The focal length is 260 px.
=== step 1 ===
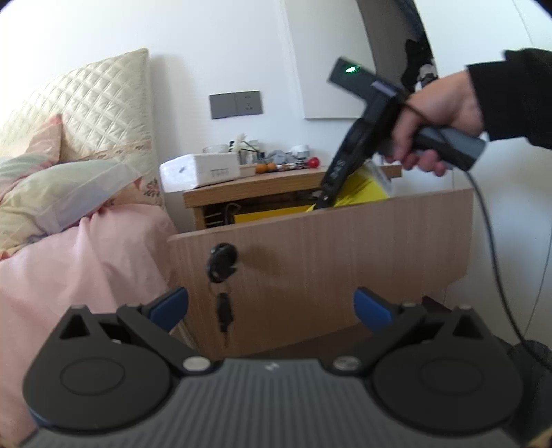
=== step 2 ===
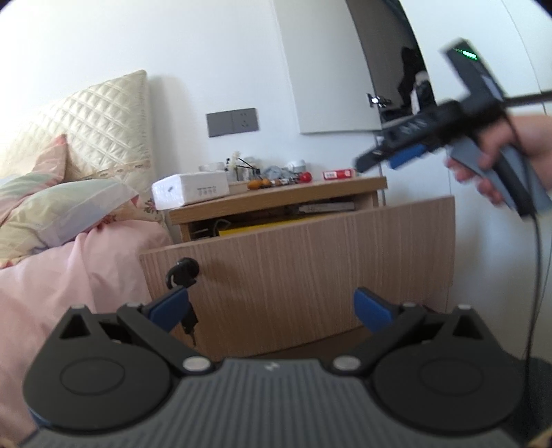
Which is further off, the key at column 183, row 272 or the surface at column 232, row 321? surface at column 232, row 321
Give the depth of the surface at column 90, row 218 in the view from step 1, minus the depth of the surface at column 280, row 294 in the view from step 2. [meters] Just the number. 0.082
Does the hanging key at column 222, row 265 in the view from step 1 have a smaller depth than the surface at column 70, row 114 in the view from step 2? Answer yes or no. yes
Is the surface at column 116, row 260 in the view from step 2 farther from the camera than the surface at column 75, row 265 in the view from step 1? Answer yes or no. yes
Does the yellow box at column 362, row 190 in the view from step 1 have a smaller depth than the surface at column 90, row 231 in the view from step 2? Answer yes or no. yes
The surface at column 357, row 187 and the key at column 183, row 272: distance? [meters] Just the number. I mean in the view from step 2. 0.351
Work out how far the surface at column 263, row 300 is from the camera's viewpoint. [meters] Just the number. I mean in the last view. 0.263
